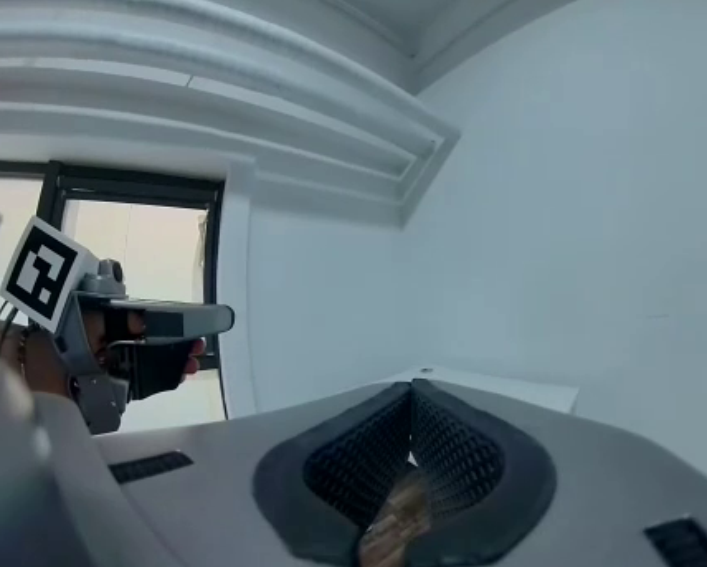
### Please determine how far apart the spot at <360, 147> and the spot at <488, 314> are.
A) 118 cm B) 63 cm
A) 118 cm

### What's the range from the camera to the spot at <445, 30>?
A) 128 cm B) 60 cm C) 272 cm
A) 128 cm

### Given 50 cm, is the spot at <488, 314> nearer the camera than that?
A) No B) Yes
A) No

### Guess how far the spot at <360, 147> is from the lens.
A) 272 cm B) 193 cm C) 137 cm D) 97 cm
C) 137 cm

### From this vantage point, how far off is the spot at <440, 235>?
A) 284 cm B) 130 cm
B) 130 cm

### If I'm looking through this camera, how far away is the spot at <199, 333>?
A) 20 cm B) 31 cm
A) 20 cm

### Depth estimate for the spot at <420, 276>, please.
A) 215 cm B) 144 cm
B) 144 cm

